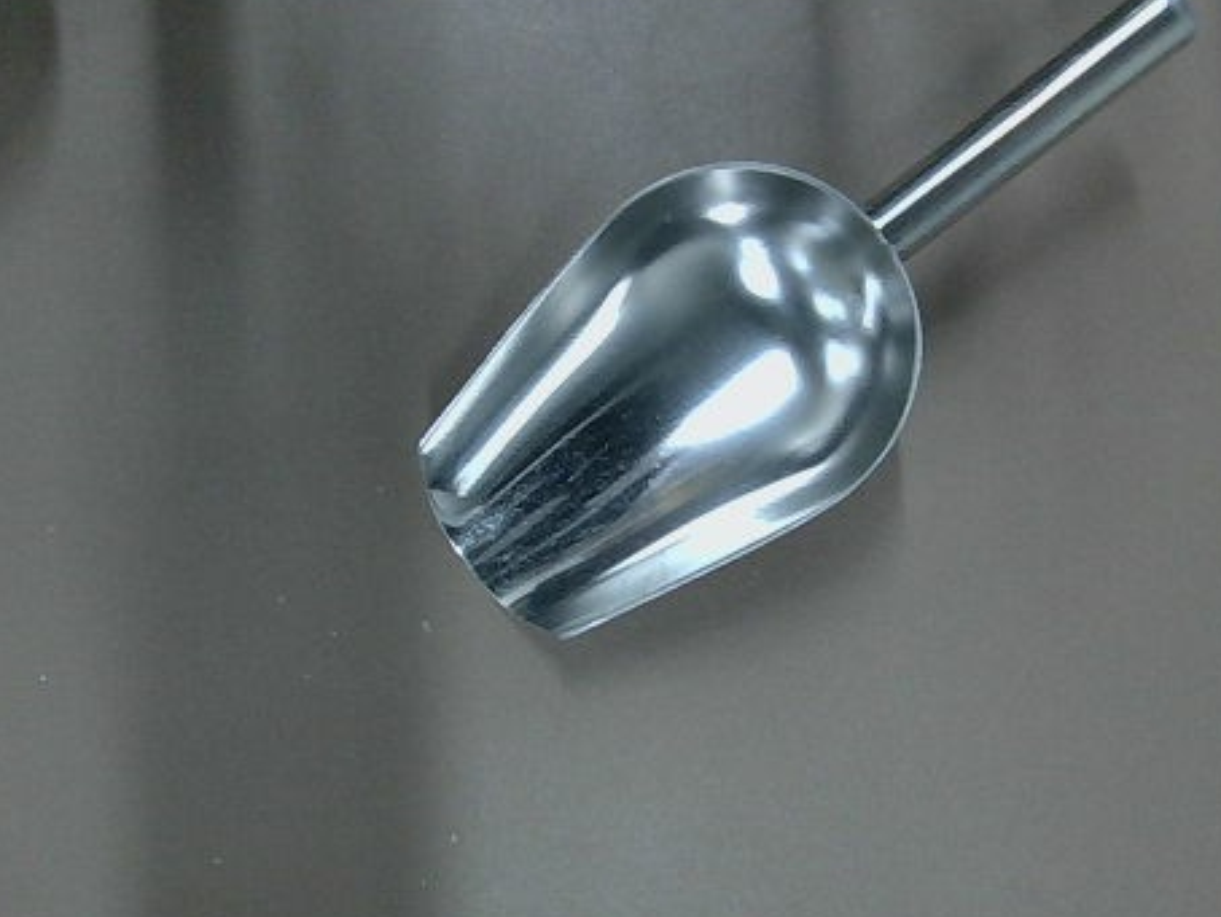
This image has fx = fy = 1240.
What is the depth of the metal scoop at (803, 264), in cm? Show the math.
Physical size ≈ 7.9 cm
Edge pixels: (706, 167), (919, 380)
Size in the image = √((919 - 706)² + (380 - 167)²) = 301 px
Distance = focal length · physical size / size in the image = 1240 · 7.9 / 301 = 32.5 cm
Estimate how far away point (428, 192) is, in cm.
37.1
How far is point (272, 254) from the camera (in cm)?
37.1
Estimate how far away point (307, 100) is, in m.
0.371
